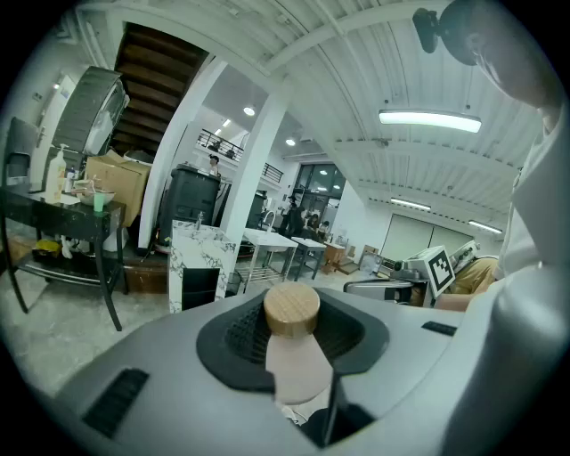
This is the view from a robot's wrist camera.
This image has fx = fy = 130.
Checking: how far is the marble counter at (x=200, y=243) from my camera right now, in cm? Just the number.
82.6
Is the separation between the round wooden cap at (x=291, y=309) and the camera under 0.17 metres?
Yes.
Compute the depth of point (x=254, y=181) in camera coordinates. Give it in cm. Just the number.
146.1
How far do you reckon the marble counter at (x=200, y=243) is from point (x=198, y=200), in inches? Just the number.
31.5
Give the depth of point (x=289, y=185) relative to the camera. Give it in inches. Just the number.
249.1
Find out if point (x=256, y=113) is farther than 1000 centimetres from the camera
No.
